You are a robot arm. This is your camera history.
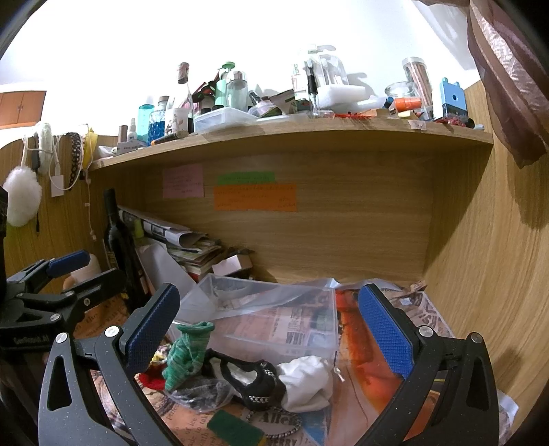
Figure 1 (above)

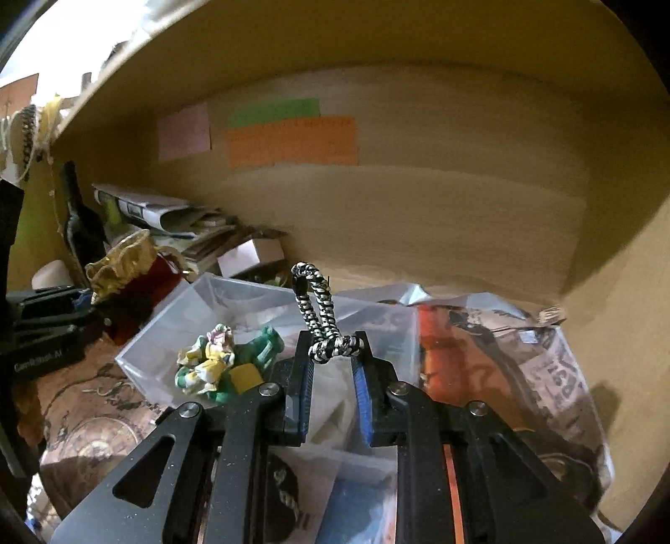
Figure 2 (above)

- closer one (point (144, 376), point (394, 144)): point (144, 376)
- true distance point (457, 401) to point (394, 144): 12 in
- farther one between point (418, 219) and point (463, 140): point (418, 219)
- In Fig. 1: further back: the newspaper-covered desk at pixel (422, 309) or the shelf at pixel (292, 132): the newspaper-covered desk
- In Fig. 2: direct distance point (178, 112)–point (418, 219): 17 in
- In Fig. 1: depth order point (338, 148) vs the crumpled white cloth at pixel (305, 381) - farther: point (338, 148)
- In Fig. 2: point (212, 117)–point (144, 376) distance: 15 in
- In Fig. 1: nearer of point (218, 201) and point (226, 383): point (226, 383)
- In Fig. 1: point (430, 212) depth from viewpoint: 15 in
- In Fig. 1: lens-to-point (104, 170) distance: 16 in
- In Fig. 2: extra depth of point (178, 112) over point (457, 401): 4 in
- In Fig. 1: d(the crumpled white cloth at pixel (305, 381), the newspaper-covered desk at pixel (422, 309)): 14 in
